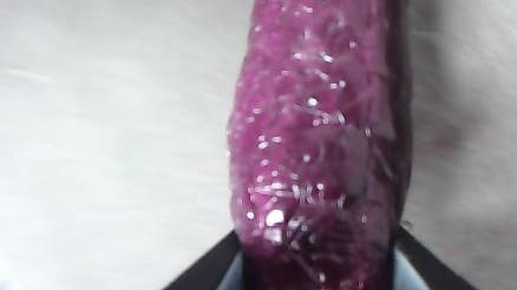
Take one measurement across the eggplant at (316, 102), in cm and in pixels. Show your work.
Physical span ≈ 3.9 cm
Edges: (235, 102), (409, 103)
Apparent span = sqrt((409 - 235)^2 + (103 - 102)^2) = 174 px
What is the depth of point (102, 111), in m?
0.170
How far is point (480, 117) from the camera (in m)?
0.158
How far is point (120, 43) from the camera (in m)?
0.170
